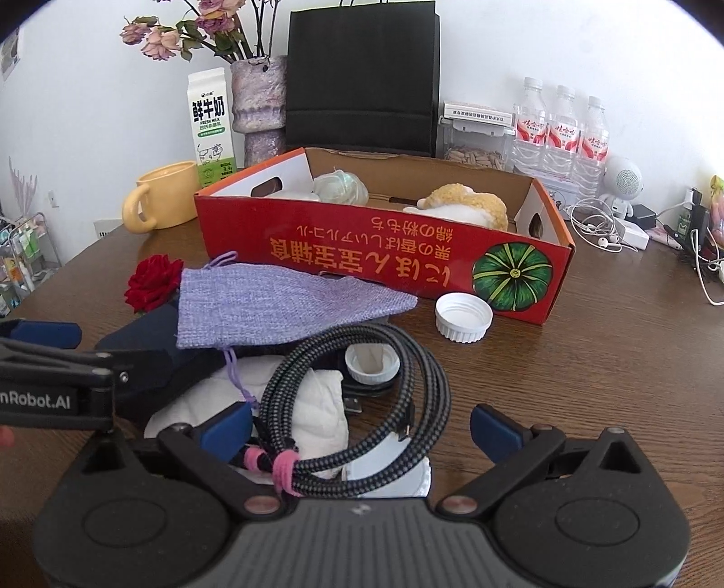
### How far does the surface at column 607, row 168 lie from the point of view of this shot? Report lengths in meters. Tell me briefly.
Its depth is about 0.436 metres.

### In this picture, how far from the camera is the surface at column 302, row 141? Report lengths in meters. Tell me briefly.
0.522 metres from the camera.

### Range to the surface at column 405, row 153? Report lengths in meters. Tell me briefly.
It's 0.488 metres away.

